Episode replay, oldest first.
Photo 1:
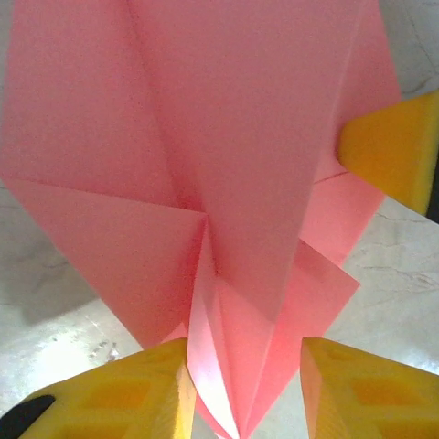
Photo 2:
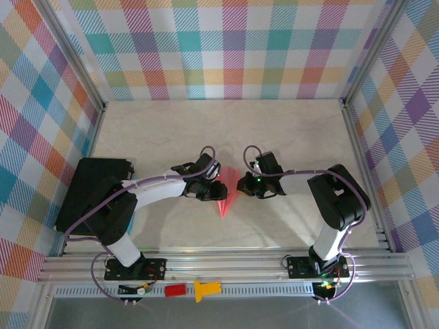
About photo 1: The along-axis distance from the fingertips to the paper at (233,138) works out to 2.8 cm.
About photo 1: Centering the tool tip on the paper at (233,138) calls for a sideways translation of 0.4 cm left.
